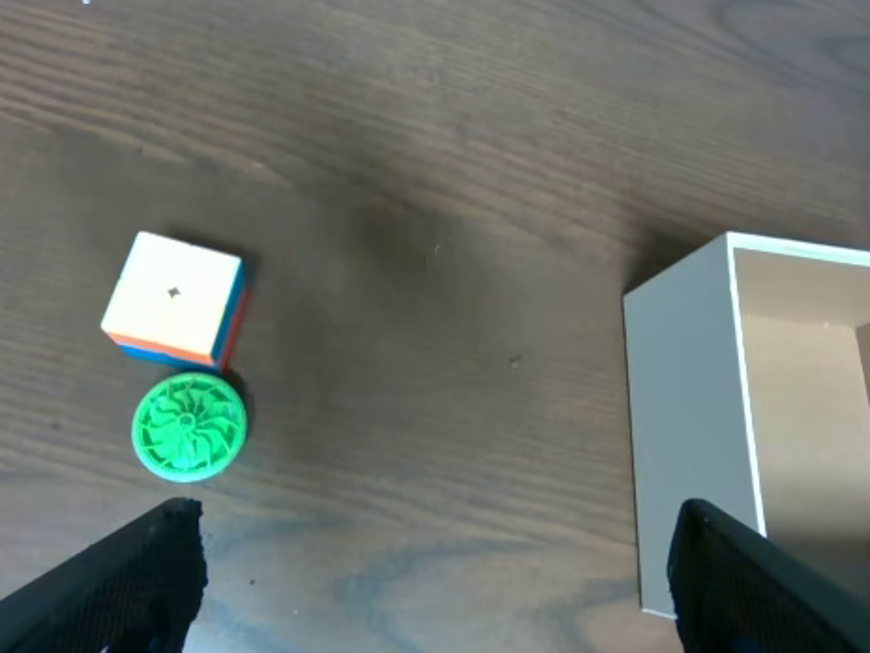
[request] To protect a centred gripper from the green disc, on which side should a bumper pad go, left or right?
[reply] left
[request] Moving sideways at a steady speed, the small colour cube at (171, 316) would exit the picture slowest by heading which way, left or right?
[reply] right
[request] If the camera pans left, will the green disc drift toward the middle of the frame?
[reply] yes
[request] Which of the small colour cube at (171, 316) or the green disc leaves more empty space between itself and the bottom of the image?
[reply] the small colour cube
